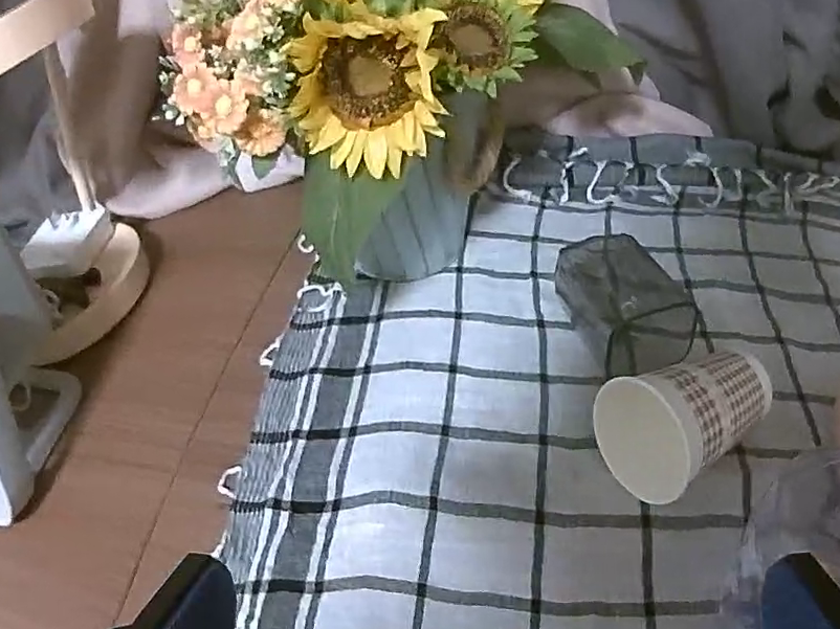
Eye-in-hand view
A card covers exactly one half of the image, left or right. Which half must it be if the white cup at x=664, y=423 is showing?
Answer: Left
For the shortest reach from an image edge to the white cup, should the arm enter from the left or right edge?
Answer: Right
